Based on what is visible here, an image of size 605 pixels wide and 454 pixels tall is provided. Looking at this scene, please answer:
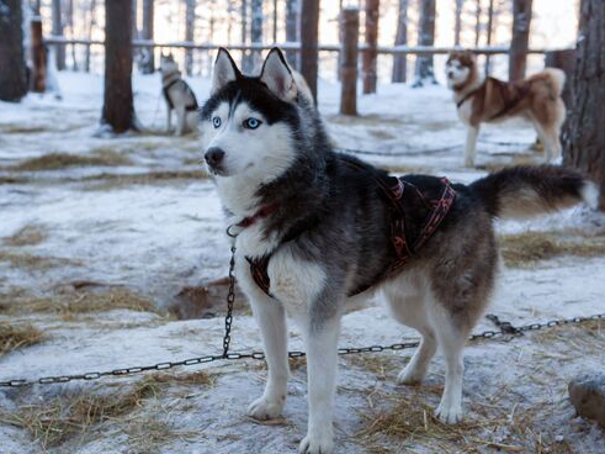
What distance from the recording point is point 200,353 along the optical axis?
384 centimetres

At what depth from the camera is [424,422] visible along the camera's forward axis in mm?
3087

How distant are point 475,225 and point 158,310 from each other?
2.77 metres

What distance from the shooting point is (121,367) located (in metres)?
3.64

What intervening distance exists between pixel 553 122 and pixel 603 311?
7440 mm

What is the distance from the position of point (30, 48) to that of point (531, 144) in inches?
600

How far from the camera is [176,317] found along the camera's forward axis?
5122 mm

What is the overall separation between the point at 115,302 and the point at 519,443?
311 cm

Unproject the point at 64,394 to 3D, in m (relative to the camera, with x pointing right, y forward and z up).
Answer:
(-1.14, 3.40, -0.80)

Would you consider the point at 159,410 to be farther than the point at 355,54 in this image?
No

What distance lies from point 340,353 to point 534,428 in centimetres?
111

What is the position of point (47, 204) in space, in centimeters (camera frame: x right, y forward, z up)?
(-285, 794, 26)

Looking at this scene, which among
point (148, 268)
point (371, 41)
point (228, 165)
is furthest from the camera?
point (371, 41)

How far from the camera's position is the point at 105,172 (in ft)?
32.2

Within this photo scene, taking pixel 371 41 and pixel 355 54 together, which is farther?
pixel 371 41

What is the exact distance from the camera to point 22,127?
14726 mm

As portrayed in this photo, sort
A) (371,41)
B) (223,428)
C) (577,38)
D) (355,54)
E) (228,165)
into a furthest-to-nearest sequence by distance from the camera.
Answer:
1. (371,41)
2. (355,54)
3. (577,38)
4. (223,428)
5. (228,165)

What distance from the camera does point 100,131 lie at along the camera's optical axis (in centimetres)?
1334

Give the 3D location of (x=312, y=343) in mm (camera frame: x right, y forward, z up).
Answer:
(39, 2714, -452)

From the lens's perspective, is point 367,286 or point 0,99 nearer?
point 367,286

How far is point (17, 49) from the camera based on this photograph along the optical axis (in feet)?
58.4

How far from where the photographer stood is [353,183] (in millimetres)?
2962

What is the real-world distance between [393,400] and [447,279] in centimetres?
68
